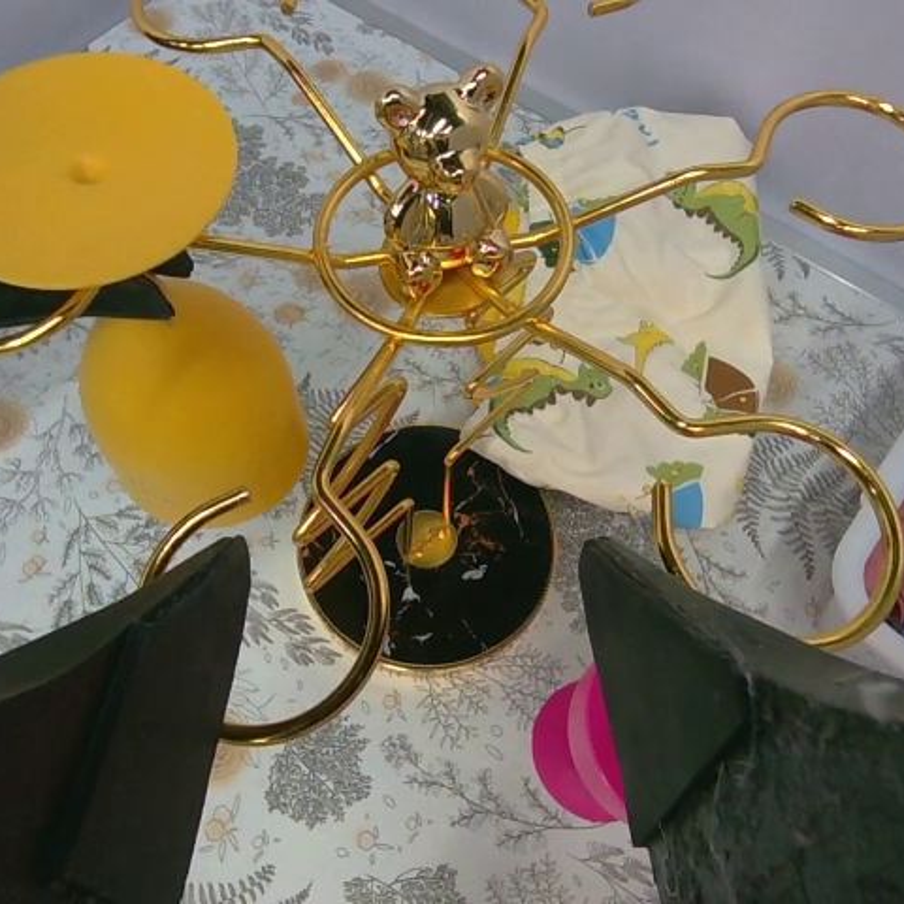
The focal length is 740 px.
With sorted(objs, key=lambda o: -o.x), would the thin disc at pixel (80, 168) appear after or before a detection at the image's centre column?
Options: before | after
after

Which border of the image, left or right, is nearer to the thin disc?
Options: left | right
left

